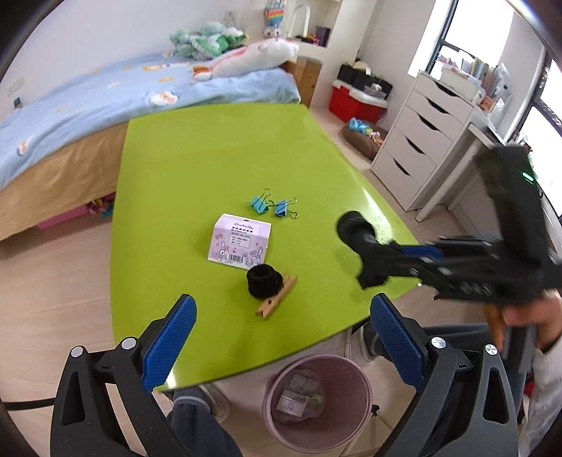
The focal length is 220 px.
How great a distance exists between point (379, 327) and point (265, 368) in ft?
1.687

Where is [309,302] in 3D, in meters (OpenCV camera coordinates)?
(0.028, 0.071, 0.230)

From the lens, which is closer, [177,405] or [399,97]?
[177,405]

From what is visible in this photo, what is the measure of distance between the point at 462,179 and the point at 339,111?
3.643ft

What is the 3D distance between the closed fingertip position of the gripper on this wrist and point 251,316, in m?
0.096

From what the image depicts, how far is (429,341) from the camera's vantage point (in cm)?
6.4

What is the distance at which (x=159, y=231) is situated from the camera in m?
0.241

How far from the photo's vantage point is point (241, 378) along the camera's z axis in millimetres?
471

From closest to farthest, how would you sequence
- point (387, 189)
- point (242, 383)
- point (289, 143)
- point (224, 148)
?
point (224, 148), point (289, 143), point (242, 383), point (387, 189)

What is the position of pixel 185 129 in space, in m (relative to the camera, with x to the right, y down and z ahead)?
(-0.210, -0.232, 0.385)

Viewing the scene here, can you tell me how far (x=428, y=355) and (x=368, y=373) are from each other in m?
0.635

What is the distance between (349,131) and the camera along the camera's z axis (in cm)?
130.6

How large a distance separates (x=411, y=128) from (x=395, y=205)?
1.378 ft

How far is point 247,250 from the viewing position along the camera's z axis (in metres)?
0.239

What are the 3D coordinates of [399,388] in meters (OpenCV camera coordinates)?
(0.384, 0.496, 0.509)

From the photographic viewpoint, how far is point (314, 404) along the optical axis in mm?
431

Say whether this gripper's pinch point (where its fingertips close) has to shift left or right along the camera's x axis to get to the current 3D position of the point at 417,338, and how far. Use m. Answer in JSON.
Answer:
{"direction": "right", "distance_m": 0.054}

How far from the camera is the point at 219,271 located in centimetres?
22.9

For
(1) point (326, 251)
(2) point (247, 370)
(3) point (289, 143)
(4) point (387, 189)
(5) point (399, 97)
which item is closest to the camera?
(2) point (247, 370)

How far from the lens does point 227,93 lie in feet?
1.589

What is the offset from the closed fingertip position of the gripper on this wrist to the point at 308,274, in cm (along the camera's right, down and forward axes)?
(2.9, 0.8, 12.0)

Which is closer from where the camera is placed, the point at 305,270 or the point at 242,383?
the point at 305,270

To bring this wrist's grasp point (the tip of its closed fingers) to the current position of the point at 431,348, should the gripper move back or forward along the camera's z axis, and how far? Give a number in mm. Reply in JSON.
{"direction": "back", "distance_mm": 70}

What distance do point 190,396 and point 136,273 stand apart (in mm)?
297

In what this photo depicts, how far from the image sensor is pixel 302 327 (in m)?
0.213

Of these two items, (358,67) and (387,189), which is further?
(358,67)
